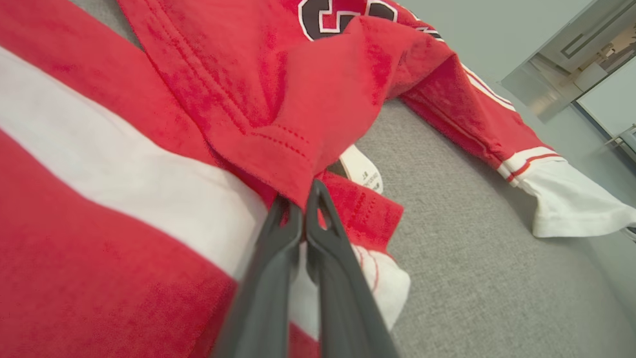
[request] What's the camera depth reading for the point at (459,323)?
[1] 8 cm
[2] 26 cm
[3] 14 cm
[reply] 3
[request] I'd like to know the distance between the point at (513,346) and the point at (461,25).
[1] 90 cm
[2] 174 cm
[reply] 1
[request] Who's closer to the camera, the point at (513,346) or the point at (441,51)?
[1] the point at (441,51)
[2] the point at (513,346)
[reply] 2
